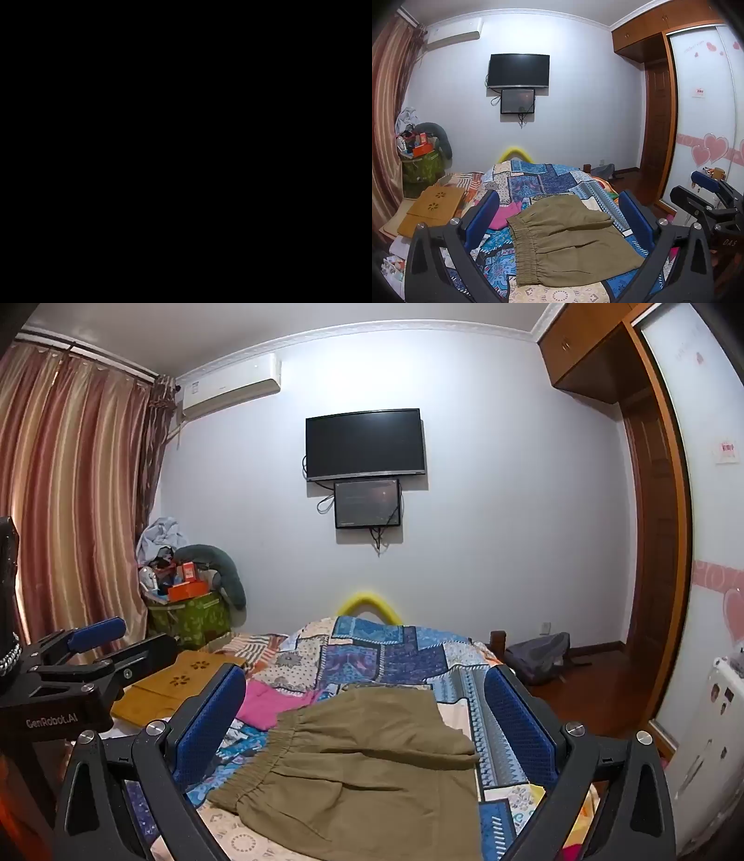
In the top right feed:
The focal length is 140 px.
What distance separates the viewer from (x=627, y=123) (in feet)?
6.969

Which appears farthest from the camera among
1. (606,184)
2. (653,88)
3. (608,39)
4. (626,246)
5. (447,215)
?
(653,88)

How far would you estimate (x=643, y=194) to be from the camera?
63.58 inches

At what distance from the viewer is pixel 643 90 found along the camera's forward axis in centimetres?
208.1

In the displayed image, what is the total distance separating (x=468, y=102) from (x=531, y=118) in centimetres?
80.5

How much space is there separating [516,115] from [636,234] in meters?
1.680

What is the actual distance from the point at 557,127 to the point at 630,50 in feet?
5.369

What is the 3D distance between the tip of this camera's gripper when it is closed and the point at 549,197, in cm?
52.1

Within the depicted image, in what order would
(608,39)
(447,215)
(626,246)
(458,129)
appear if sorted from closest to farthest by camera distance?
(626,246) < (447,215) < (458,129) < (608,39)

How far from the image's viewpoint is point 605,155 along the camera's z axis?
6.968 feet

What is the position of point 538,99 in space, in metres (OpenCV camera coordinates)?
(-0.244, -0.604, 1.626)

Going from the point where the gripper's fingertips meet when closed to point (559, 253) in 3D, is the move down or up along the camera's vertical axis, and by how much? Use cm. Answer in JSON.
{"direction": "down", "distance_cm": 23.5}

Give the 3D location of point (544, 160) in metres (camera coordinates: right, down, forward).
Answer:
(-0.187, 0.135, 1.825)

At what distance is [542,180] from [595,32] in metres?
2.231

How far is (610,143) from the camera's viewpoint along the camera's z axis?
209.8cm

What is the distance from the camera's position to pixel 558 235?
38.3cm

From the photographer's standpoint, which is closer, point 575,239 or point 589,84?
point 575,239

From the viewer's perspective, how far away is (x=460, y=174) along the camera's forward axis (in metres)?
0.999

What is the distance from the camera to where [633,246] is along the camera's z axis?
1.172 feet

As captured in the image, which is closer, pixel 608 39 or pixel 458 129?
pixel 458 129

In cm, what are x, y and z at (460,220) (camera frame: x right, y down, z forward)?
(-6.2, 4.5, 6.6)

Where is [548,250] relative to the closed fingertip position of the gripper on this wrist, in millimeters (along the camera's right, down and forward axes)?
(-28, 231, 179)

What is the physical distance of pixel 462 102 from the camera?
1348 millimetres

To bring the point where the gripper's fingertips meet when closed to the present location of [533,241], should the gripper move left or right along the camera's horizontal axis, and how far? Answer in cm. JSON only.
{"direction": "left", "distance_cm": 7.2}

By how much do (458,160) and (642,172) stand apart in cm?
291.3

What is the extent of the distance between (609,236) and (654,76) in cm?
250.9

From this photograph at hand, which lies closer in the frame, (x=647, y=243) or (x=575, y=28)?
(x=647, y=243)
